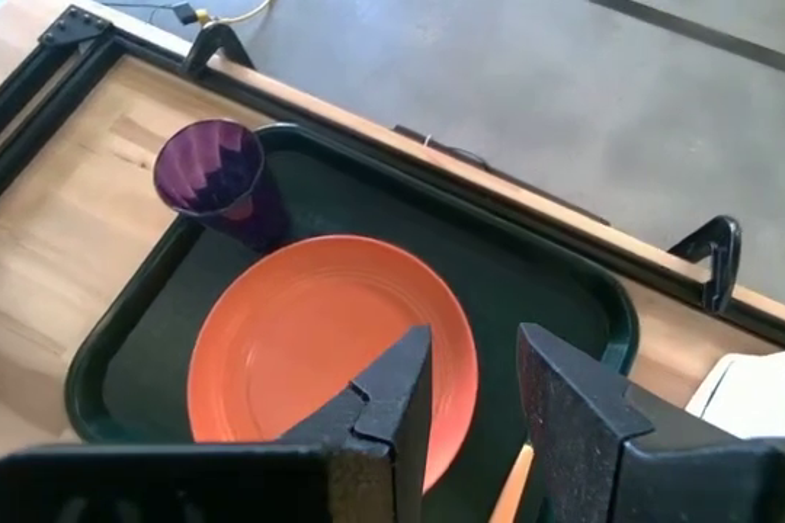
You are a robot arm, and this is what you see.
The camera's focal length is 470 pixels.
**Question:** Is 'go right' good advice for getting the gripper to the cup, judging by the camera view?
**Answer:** no

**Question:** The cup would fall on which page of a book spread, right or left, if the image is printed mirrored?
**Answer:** right

